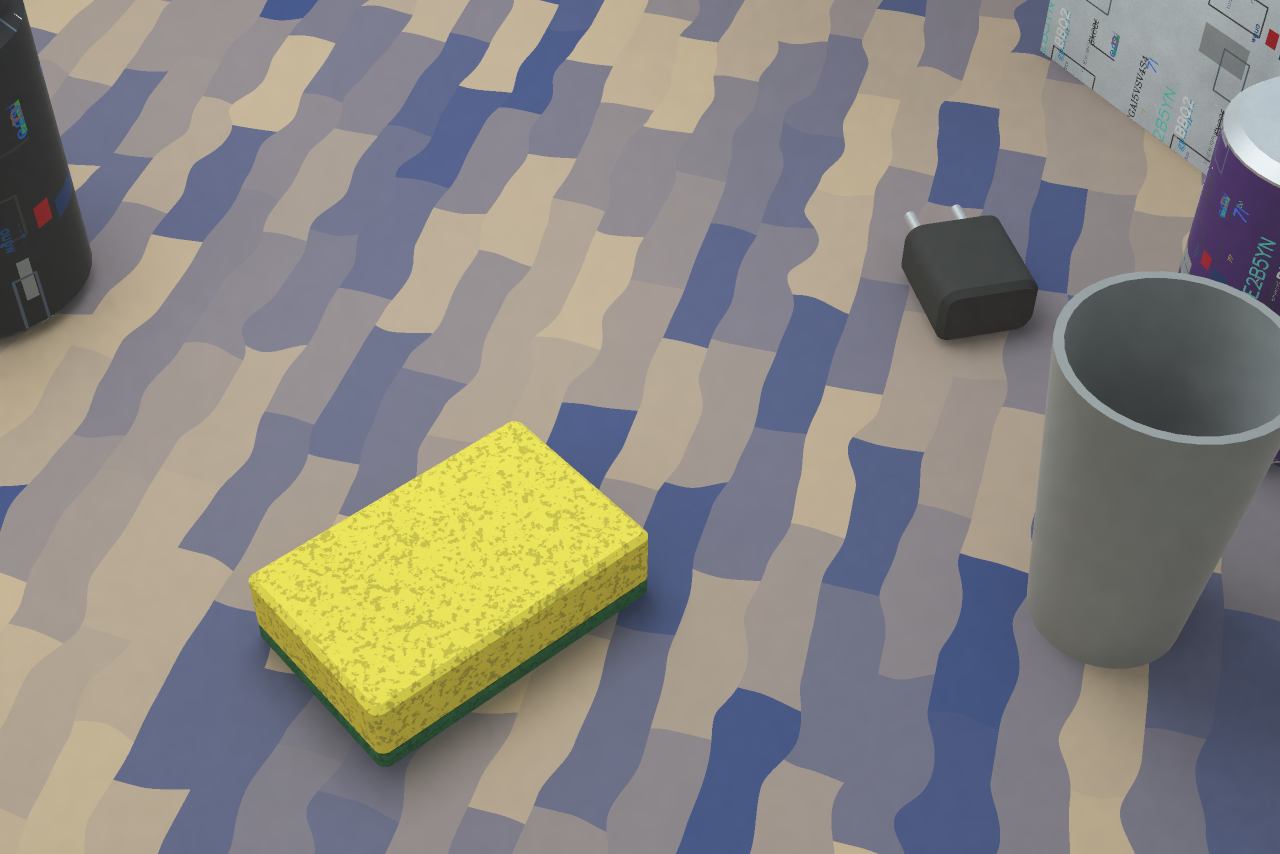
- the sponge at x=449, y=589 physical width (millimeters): 73
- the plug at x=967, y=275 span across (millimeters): 40
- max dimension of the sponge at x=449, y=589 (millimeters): 109
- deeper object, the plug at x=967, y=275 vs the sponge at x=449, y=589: plug
